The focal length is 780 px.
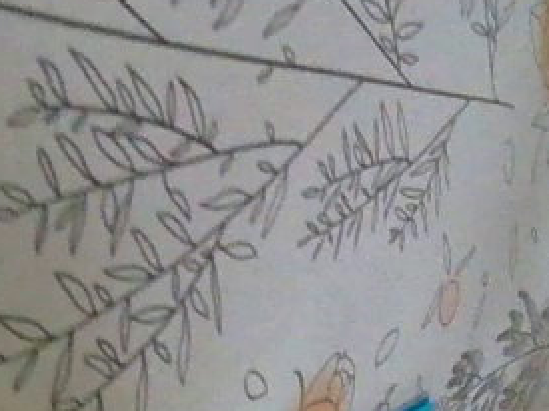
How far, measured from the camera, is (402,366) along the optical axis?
14.4cm

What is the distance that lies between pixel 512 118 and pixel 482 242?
2.5 cm

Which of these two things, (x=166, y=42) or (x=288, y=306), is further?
(x=288, y=306)

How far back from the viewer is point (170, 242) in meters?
0.084

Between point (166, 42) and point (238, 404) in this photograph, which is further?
point (238, 404)

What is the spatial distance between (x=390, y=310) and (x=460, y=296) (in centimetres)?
3.2

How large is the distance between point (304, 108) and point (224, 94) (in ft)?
0.055

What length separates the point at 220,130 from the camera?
8.9 centimetres

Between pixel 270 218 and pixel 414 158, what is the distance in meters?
0.041

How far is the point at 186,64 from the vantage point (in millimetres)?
82

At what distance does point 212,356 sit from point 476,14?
0.266 feet

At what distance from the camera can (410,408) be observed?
15.0 centimetres

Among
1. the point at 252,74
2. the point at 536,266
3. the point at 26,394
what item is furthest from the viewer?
the point at 536,266

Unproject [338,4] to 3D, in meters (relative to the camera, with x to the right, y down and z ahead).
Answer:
(0.008, -0.025, 0.105)

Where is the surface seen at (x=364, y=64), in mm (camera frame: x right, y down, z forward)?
(12, -19, 114)

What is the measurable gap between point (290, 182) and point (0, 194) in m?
0.046

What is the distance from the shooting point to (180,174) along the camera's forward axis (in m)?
0.084

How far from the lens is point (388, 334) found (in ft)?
0.446

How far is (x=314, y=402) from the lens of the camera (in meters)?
0.118

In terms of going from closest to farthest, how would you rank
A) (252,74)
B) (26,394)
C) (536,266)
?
(26,394)
(252,74)
(536,266)

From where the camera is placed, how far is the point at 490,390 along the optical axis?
0.624 ft

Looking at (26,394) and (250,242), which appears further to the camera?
(250,242)

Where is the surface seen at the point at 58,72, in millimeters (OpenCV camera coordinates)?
(-19, -12, 68)
